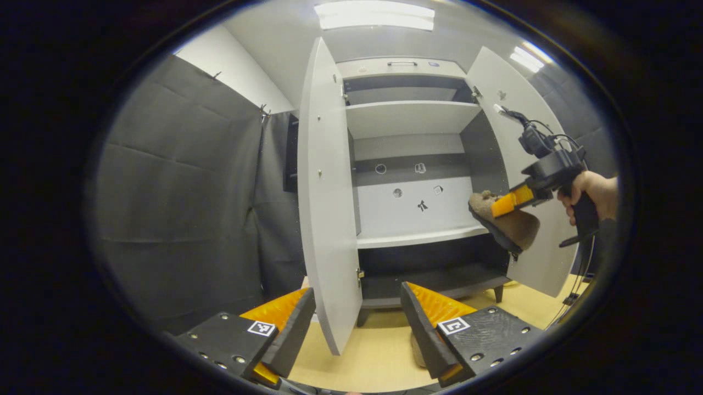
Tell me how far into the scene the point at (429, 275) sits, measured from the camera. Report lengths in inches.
20.3in.
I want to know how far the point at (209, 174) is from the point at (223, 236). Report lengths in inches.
14.7in.
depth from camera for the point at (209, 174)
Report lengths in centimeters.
67.2cm.
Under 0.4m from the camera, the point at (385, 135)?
No.
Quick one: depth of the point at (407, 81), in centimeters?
50.0cm.
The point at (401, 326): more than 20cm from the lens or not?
Yes.
